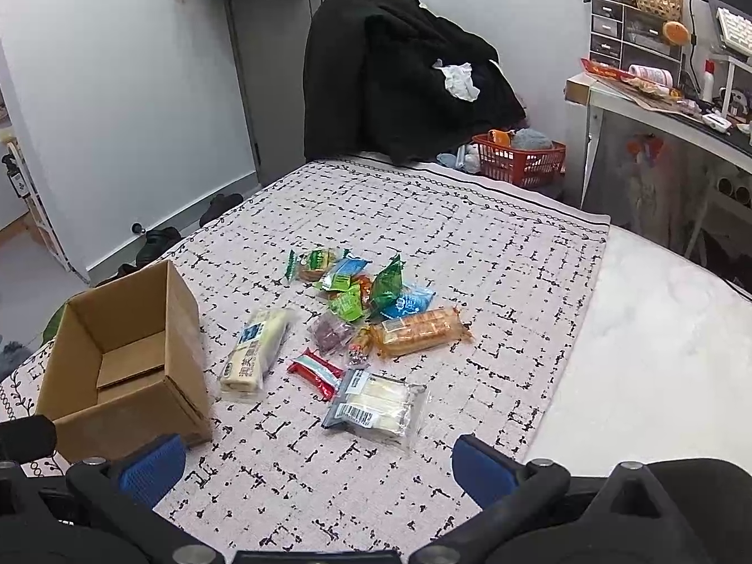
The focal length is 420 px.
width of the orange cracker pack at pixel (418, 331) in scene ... 0.038 metres.
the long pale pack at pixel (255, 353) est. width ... 0.049 metres.
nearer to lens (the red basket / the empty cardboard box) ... The empty cardboard box.
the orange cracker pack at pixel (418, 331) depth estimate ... 0.407 metres.
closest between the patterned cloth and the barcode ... The barcode.
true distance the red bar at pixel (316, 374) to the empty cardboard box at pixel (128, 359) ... 0.247 metres.
